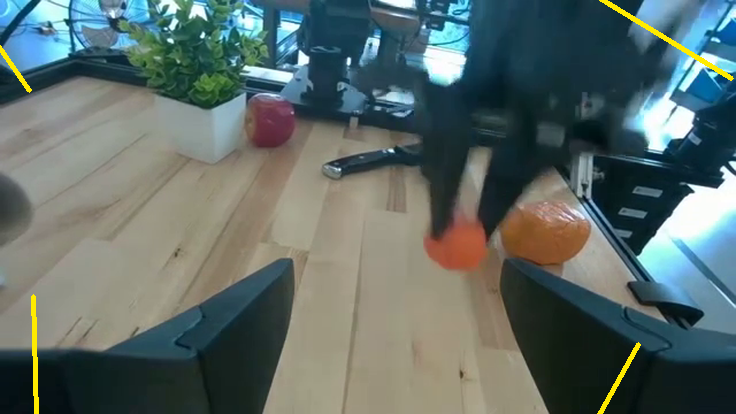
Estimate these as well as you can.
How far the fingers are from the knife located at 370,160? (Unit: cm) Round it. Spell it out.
thirty-five centimetres
